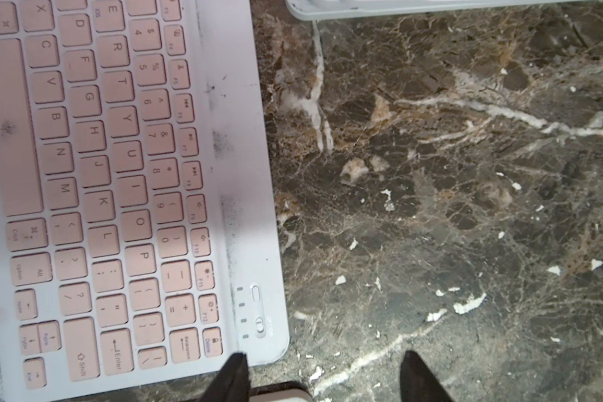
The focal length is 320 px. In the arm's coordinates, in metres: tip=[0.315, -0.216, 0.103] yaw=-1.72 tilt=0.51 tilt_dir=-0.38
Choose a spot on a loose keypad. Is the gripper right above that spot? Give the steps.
Loose keypad: pixel (107, 145)
Where the gripper would land: (303, 285)
Offset right in the picture: about -0.103 m
Offset up in the picture: about 0.073 m
Picture right, in the arm's axes = (cos(yaw), sin(yaw)) = (cos(-1.72), sin(-1.72)) = (-0.149, -0.989)
Picture up, in the arm's axes = (-sin(yaw), cos(yaw)) = (0.989, -0.149)
Move = offset right * picture right + offset up * picture up = -0.103 * (-0.149, -0.989) + 0.073 * (0.989, -0.149) = (0.088, 0.091) m
Target = tip + move = (0.315, -0.216) + (0.088, 0.091) = (0.403, -0.125) m
Length of the move = sqrt(0.088^2 + 0.091^2) = 0.127 m
Lined up (within 0.02 m)? 0.127 >= 0.02, so no
